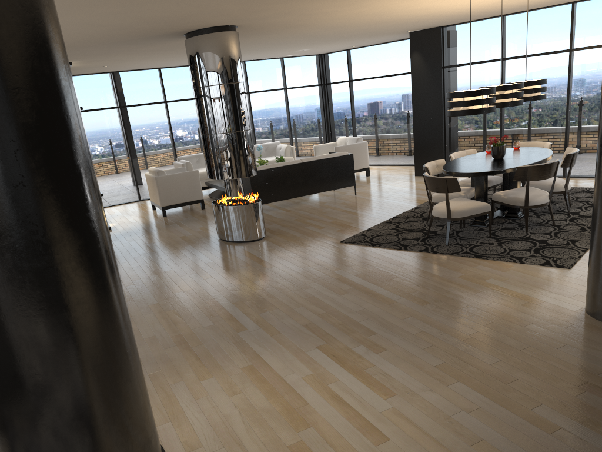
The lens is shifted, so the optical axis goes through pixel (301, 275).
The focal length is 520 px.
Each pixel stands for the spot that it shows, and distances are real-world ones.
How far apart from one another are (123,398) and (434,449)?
1.60 meters

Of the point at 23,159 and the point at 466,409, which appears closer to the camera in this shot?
the point at 23,159

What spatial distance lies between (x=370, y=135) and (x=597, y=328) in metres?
9.68

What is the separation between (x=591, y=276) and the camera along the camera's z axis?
154 inches

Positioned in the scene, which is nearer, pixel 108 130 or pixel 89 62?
pixel 89 62

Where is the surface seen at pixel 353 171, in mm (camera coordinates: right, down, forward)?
(945, -1890, 9422)

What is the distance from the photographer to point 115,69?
10.5m

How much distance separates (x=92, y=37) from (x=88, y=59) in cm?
240

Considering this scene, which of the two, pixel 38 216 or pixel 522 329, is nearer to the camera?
pixel 38 216

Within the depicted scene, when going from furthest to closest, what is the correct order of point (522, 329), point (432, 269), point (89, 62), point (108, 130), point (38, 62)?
1. point (108, 130)
2. point (89, 62)
3. point (432, 269)
4. point (522, 329)
5. point (38, 62)

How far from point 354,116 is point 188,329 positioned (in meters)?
9.60

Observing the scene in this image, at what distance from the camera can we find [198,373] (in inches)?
151

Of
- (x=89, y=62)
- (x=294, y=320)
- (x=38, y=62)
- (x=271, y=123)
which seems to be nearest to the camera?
(x=38, y=62)

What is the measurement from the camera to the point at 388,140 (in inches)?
487

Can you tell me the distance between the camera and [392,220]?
740cm

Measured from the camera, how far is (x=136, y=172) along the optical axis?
1157 centimetres

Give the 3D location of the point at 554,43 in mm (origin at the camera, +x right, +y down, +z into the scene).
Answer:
(4122, -3774, 8453)

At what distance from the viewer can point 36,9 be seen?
1.80 meters

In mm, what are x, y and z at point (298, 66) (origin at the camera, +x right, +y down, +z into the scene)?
(-65, -5109, 12664)

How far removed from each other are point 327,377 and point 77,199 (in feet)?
6.98

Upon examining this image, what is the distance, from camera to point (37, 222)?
1.92 m

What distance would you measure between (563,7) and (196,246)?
6873 mm

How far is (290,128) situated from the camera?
12911 millimetres
